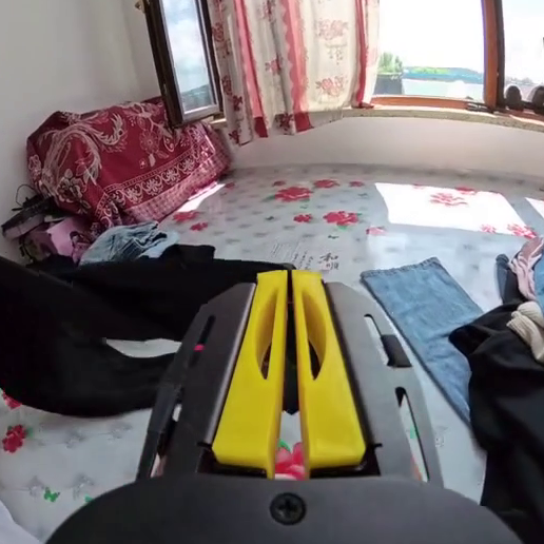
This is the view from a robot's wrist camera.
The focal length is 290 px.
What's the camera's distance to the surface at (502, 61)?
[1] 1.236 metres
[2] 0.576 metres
[1] 1.236 metres
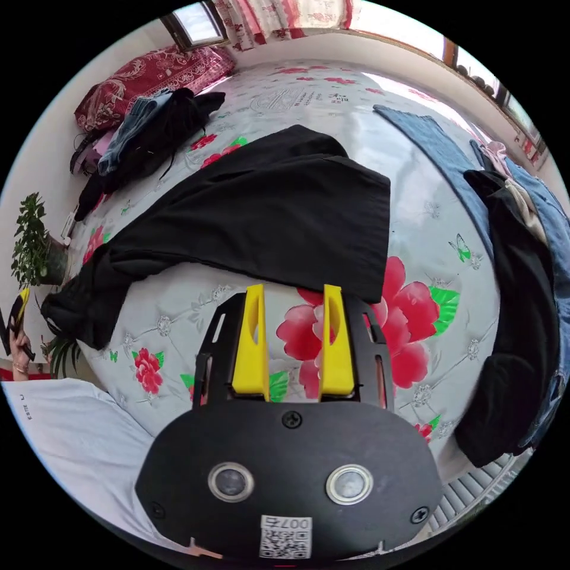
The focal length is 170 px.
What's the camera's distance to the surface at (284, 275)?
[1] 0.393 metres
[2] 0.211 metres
[2] 0.211 metres
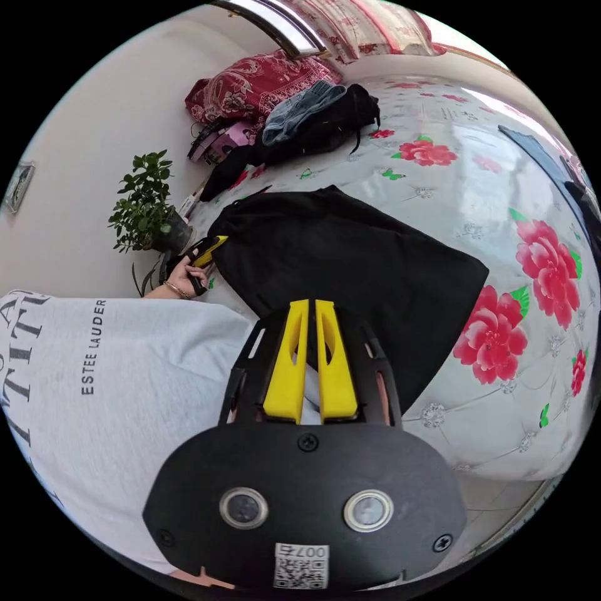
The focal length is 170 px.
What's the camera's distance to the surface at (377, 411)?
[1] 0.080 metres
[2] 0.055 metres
[2] 0.055 metres
